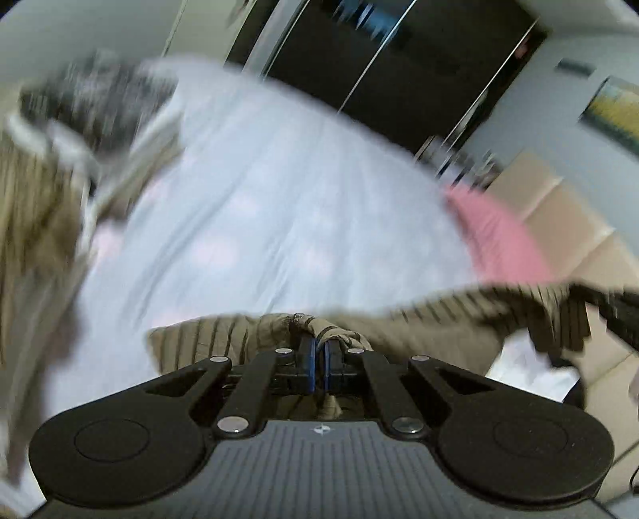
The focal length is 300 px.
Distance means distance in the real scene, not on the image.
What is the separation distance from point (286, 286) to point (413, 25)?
2045 millimetres

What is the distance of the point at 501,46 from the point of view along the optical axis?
139.7cm

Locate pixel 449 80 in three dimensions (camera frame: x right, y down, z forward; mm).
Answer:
(899, -1361, 1662)

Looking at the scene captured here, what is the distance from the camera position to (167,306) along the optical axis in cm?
34.0

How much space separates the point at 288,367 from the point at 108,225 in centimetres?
40.5

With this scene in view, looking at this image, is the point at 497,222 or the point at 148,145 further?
the point at 497,222

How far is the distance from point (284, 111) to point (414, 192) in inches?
24.80

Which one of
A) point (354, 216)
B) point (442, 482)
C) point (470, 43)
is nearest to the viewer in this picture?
point (442, 482)

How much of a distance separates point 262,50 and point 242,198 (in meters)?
1.662

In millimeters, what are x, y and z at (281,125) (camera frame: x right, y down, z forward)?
(-144, -499, 926)

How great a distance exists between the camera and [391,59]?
1.617 m

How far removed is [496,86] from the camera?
162.9 centimetres

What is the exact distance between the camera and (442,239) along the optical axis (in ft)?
3.251

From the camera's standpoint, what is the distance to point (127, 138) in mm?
289

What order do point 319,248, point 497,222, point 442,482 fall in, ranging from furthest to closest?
point 497,222 > point 319,248 > point 442,482

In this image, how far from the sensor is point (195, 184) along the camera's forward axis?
0.507 m

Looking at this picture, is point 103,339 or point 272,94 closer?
point 103,339

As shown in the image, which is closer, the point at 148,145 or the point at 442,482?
the point at 442,482

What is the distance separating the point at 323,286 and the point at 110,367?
1.190ft

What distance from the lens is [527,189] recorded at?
48.16 inches

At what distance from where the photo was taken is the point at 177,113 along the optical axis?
43.5 cm

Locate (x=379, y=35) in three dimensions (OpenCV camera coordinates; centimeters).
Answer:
(37.5, -158.8, 150.6)

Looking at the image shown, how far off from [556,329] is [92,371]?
482 millimetres
